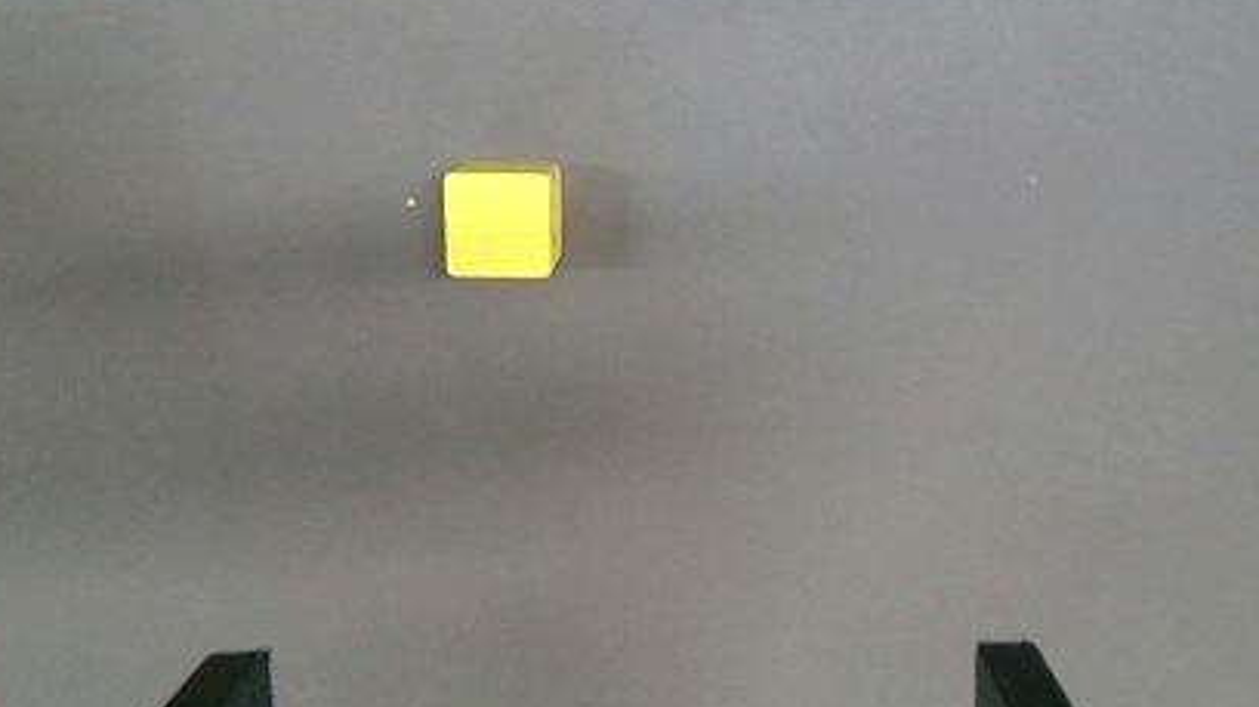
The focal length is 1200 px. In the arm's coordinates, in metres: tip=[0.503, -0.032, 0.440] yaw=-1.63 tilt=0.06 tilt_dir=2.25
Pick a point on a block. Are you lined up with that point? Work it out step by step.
Block: pixel (504, 226)
Going straight down, the gripper lands at: (716, 213)
Error right in the picture ≈ -0.096 m
Error up in the picture ≈ 0.002 m
Picture right, in the arm's axes = (cos(yaw), sin(yaw)) = (cos(-1.63), sin(-1.63)) = (-0.059, -0.998)
Picture up, in the arm's axes = (-sin(yaw), cos(yaw)) = (0.998, -0.059)
Move = error right · picture right + error up · picture up = -0.096 · (-0.059, -0.998) + 0.002 · (0.998, -0.059) = (0.008, 0.096) m
New position = tip + move = (0.503, -0.032) + (0.008, 0.096) = (0.511, 0.064) m
Distance to move = √(0.008² + 0.096²) = 0.096 m
Lined up (within 0.02 m)? 0.096 ≥ 0.02, so no
